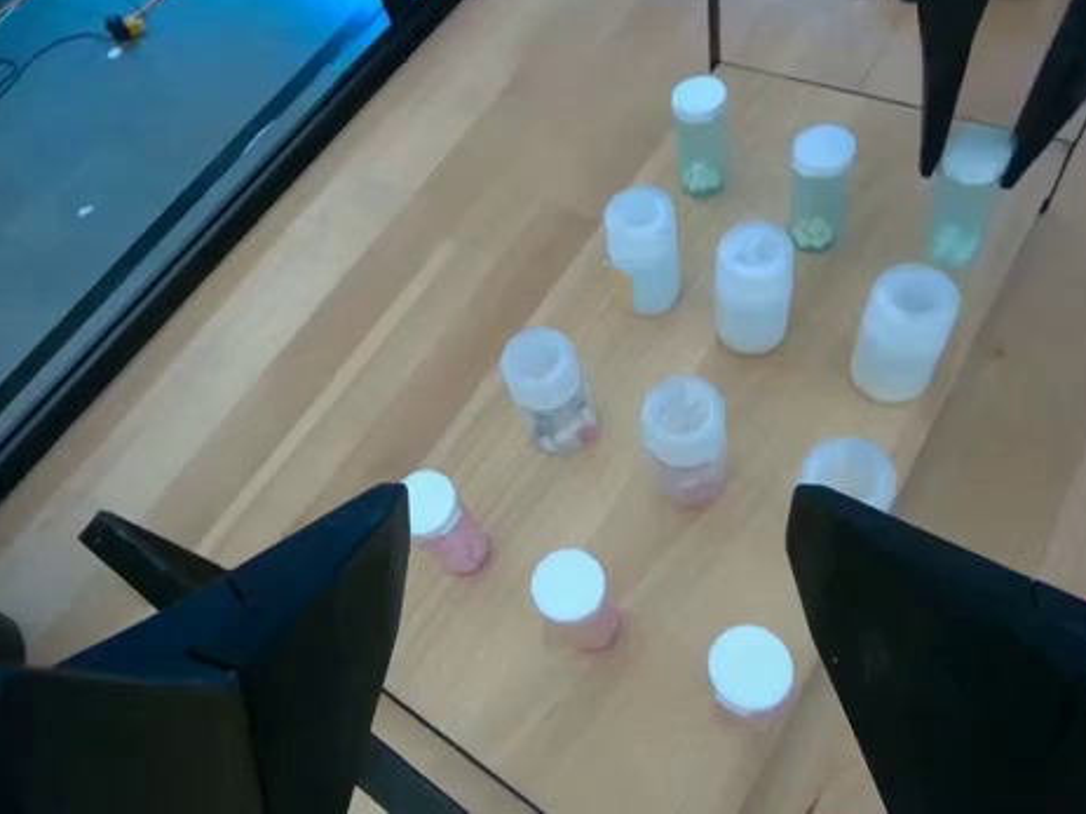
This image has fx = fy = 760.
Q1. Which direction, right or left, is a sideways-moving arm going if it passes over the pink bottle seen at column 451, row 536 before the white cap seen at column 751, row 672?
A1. right

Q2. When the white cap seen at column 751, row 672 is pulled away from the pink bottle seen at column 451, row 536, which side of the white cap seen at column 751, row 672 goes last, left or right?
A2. left

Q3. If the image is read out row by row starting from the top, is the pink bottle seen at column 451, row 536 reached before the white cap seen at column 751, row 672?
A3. yes

